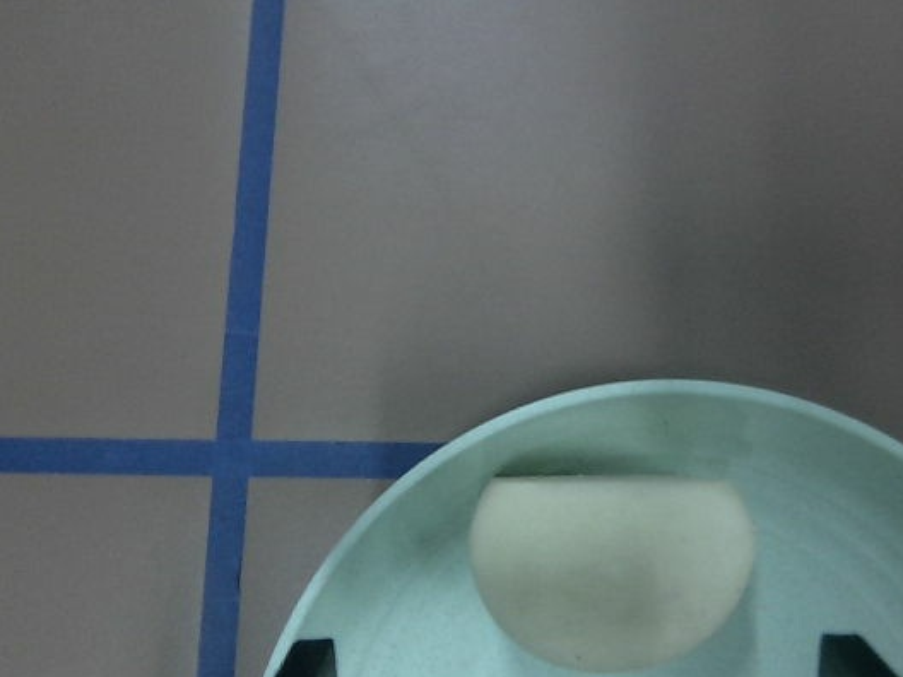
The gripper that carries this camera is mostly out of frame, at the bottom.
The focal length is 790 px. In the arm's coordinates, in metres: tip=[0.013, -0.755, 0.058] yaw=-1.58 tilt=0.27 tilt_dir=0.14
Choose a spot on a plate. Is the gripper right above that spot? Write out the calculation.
Plate: pixel (876, 549)
Spot straight below the gripper: (570, 648)
Offset right in the picture ≈ 0.078 m
Offset up in the picture ≈ 0.018 m
Picture right, in the arm's axes = (cos(yaw), sin(yaw)) = (cos(-1.58), sin(-1.58)) = (-0.009, -1.000)
Picture up, in the arm's axes = (-sin(yaw), cos(yaw)) = (1.000, -0.009)
Move = offset right · picture right + offset up · picture up = 0.078 · (-0.009, -1.000) + 0.018 · (1.000, -0.009) = (0.017, -0.078) m
Target = tip + move = (0.013, -0.755) + (0.017, -0.078) = (0.030, -0.833) m
Distance to move = √(0.017² + (-0.078)²) = 0.080 m
Lined up (within 0.02 m)? 0.080 ≥ 0.02, so no
